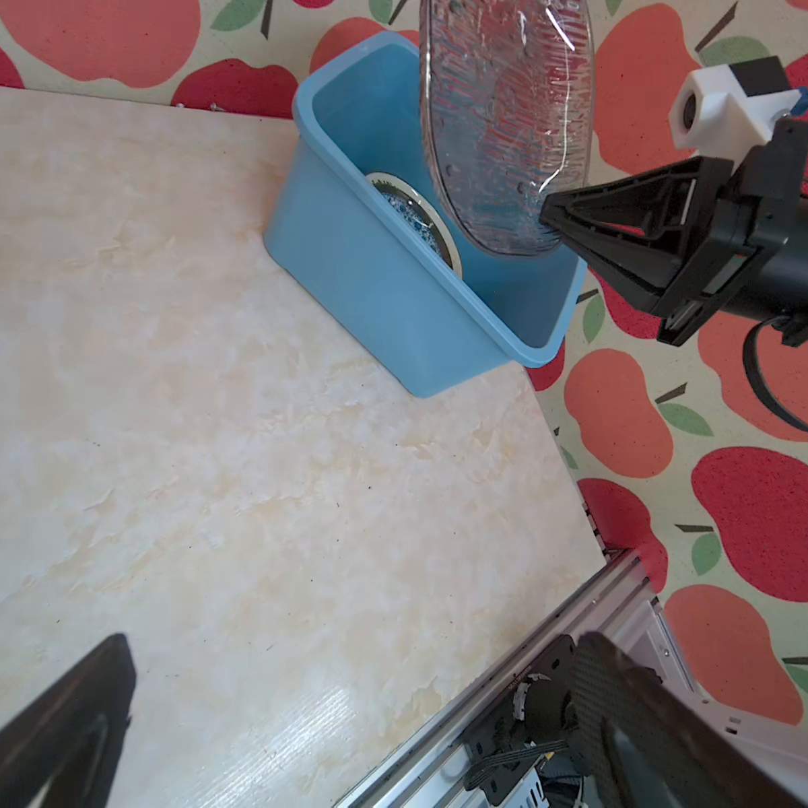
Query: What left-right shift would put the TCP in line with the blue bin at (x=443, y=326)? Answer in a sentence.
Result: I need to move sideways to line up with the blue bin at (x=443, y=326), and the move is 9.3 cm to the right.
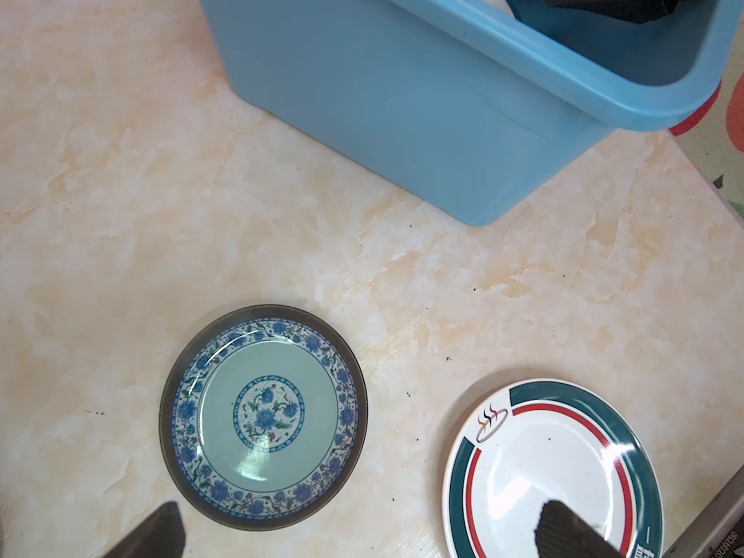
Query: What left-right shift would put the TCP in line with the small blue-patterned plate at (x=265, y=393)? Answer in a sentence.
Result: I need to move sideways to line up with the small blue-patterned plate at (x=265, y=393), and the move is 7.4 cm to the left.
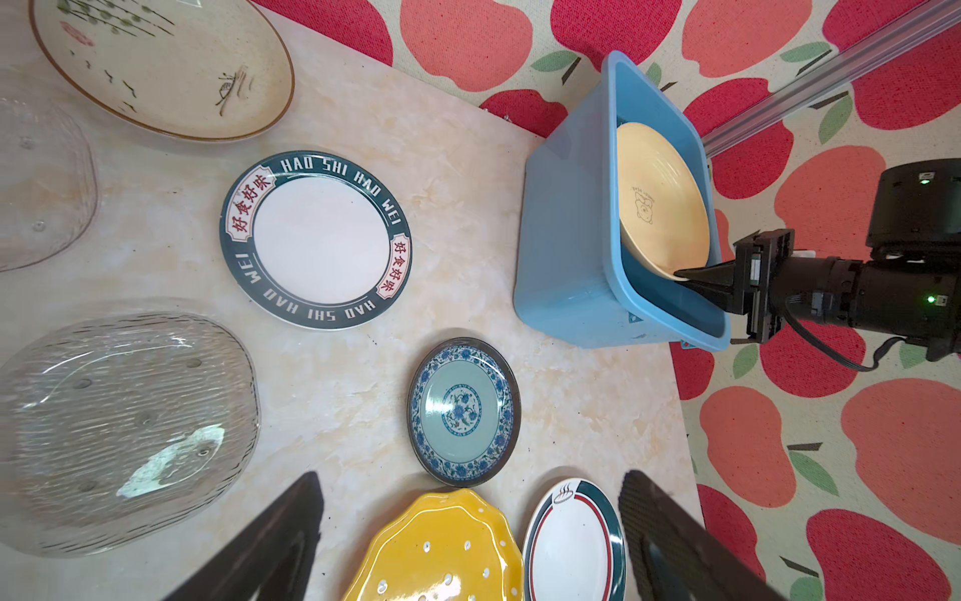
Query: What left-right shift would put the TCP in line with the lettered plate at (x=315, y=230)? Answer in a sentence.
Result: I need to move sideways to line up with the lettered plate at (x=315, y=230), and the move is 16.2 cm to the left.
